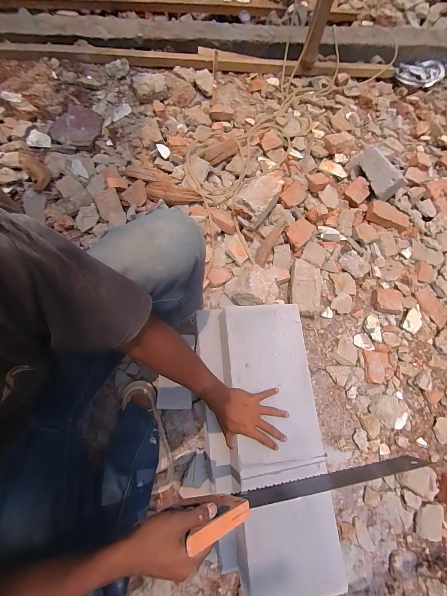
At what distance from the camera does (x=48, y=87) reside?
1041 mm

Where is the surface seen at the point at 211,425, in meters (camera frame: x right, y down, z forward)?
(-0.030, 0.320, 0.655)

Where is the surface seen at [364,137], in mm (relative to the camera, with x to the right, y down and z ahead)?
(641, -730, 1184)

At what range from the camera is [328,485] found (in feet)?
1.45

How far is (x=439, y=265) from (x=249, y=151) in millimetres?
889

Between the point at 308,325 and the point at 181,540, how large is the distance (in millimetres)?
698

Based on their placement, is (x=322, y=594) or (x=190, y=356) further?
(x=322, y=594)

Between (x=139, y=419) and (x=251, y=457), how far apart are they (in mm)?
280

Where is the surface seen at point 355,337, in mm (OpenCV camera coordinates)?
(458, 136, 899)

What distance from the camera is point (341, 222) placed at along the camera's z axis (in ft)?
3.41

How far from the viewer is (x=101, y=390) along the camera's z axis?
81.0 centimetres

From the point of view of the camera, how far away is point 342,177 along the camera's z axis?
1.09 m

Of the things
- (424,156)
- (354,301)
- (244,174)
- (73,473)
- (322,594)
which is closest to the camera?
(73,473)

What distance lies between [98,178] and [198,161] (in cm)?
38.4

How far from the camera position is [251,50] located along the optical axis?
1271 millimetres

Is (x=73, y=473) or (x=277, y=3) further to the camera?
(x=277, y=3)

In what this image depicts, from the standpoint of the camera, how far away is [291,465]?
0.56 metres

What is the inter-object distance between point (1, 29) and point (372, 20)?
186.5 cm

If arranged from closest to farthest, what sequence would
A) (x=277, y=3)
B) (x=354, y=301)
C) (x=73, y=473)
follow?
(x=73, y=473) → (x=354, y=301) → (x=277, y=3)

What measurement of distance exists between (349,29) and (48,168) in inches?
65.87

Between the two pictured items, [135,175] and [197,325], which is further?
[135,175]

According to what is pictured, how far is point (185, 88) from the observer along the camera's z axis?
115.4cm

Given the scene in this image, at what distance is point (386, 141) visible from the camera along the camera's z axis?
1.19m
